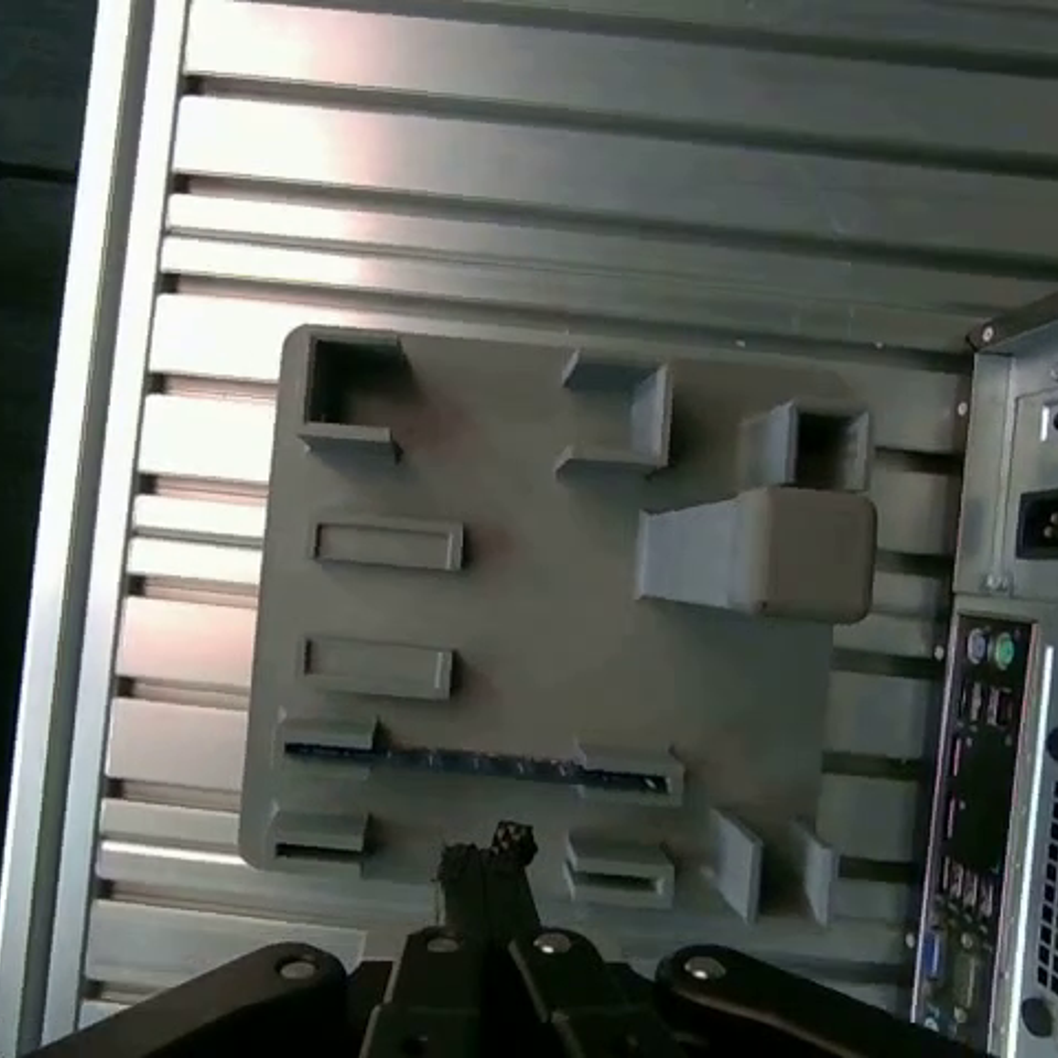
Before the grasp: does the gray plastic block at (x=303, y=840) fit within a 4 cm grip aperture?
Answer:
yes
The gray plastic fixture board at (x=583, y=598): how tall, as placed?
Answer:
14.5 cm
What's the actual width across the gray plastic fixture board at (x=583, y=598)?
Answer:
21.5 cm
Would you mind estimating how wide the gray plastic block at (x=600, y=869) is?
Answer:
2.2 cm
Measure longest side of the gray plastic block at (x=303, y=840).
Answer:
3.3 cm
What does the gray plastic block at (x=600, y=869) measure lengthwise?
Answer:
3.7 cm
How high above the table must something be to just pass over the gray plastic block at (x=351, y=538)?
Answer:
2.0 cm
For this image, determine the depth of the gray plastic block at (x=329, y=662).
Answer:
32.2 cm
